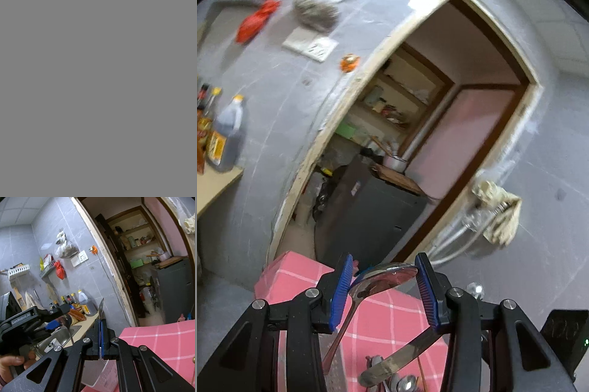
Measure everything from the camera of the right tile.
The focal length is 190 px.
The large steel spoon seen at 387,276 and point 261,271 differ in depth, and the closer of them is the large steel spoon seen at 387,276.
Point 501,261 and the dark cabinet seen at 380,211 differ in depth, and the closer of them is point 501,261.
Point 475,147 and point 333,158 differ in depth, and the closer of them is point 475,147.
Point 466,212 and point 379,232 differ in depth, and the closer of them is point 466,212.
Relative to the camera, point 487,103 sits at a depth of 126.1 centimeters.
The dark cabinet seen at 380,211 and the large steel spoon seen at 387,276 sit about 111.5 centimeters from each other.
